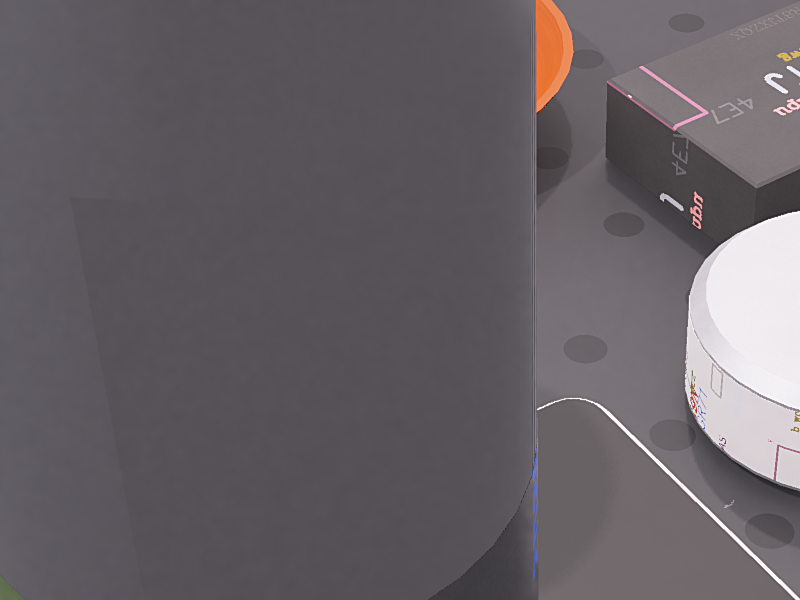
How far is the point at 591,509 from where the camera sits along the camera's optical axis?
49.6 centimetres

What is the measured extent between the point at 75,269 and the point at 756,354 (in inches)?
11.59

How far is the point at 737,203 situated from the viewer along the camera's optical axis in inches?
22.51

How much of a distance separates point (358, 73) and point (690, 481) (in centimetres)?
30.6

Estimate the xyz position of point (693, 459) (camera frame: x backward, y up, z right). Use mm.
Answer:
(-520, -41, 76)

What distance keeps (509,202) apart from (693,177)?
33.9cm

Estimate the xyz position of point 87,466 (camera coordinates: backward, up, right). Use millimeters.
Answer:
(-254, -21, -40)

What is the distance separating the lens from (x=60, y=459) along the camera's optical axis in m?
0.255

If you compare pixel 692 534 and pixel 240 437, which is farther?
pixel 692 534

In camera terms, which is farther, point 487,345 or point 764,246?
point 764,246

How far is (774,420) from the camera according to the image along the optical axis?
0.494 meters

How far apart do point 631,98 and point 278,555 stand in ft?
1.181

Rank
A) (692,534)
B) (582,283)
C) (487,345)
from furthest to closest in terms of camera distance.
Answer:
1. (582,283)
2. (692,534)
3. (487,345)

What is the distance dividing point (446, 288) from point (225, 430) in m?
0.032

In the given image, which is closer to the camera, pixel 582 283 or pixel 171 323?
pixel 171 323

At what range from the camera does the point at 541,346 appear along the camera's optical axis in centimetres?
55.7

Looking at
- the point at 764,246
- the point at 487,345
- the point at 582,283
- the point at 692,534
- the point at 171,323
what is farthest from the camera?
the point at 582,283

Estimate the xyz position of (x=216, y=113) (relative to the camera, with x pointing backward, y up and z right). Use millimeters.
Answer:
(-222, 21, -20)

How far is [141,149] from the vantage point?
22.3 centimetres

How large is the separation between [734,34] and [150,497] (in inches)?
15.99

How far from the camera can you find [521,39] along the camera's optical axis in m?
0.246

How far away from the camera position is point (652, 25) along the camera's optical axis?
2.246 feet

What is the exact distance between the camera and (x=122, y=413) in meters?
0.246
